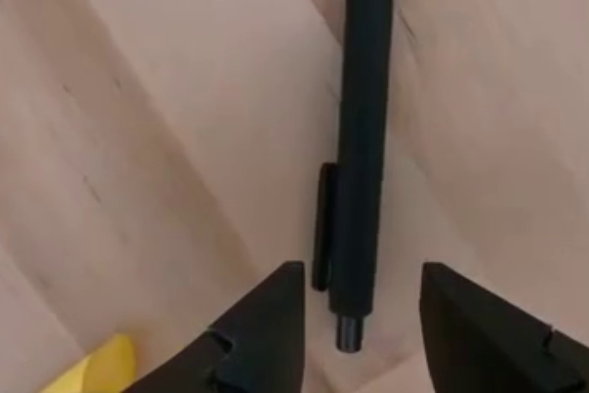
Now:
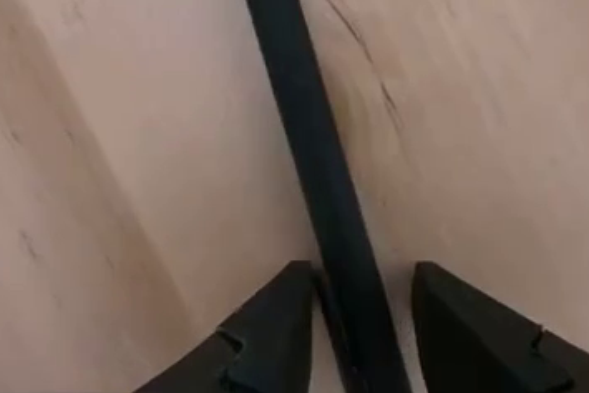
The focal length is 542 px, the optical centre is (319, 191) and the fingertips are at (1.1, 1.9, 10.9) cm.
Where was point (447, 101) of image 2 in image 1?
[464, 32]
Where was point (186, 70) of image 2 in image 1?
[230, 17]
